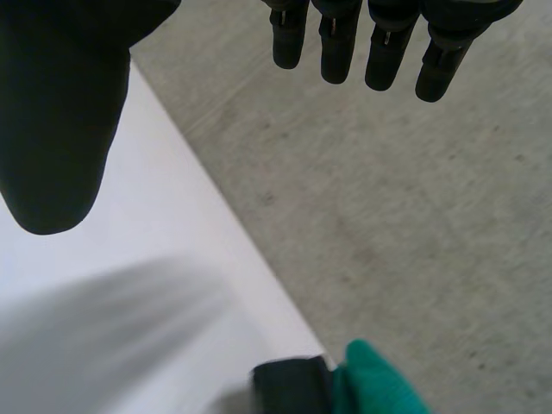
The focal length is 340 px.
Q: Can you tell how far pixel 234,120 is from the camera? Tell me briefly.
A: It's 0.658m away.
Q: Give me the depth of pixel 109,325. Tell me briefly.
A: It's 0.264m away.
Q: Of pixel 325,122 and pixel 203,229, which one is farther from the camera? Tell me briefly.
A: Pixel 325,122, by depth.
